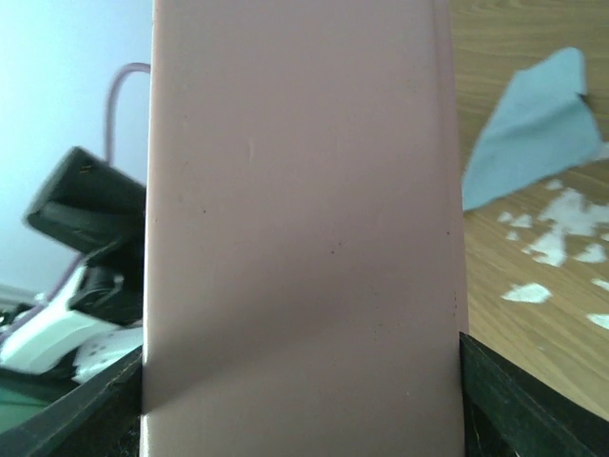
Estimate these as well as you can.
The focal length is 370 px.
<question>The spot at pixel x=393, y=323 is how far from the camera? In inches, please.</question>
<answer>3.1</answer>
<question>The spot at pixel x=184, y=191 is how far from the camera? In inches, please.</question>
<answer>3.1</answer>
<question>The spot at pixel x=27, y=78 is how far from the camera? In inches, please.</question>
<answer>20.7</answer>
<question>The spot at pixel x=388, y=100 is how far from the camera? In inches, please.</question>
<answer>3.3</answer>
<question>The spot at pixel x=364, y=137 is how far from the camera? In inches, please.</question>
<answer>3.3</answer>
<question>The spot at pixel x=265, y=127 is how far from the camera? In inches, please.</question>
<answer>3.2</answer>
